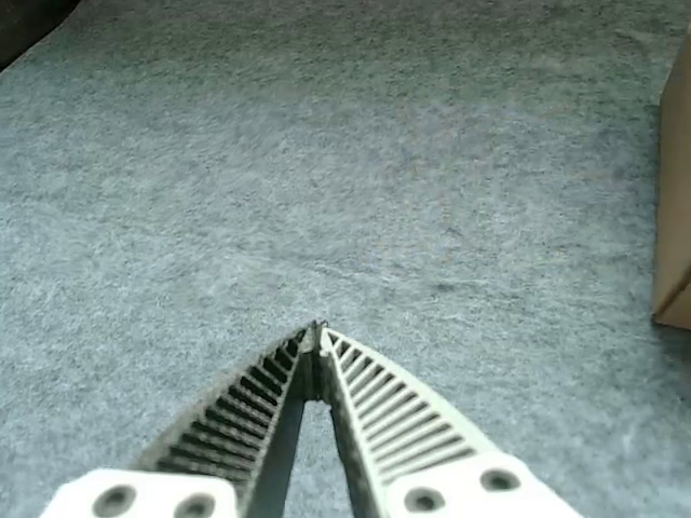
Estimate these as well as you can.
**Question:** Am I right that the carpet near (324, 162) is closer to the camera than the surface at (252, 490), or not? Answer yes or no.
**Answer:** No

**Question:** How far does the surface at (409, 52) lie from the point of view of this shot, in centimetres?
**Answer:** 34.7 cm

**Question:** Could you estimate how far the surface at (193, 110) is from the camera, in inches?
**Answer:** 13.6 in

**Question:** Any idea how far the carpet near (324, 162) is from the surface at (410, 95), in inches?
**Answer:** 3.1 in

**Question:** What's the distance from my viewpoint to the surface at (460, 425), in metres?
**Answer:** 0.088 m

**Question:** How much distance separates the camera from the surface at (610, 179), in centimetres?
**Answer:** 24.6 cm

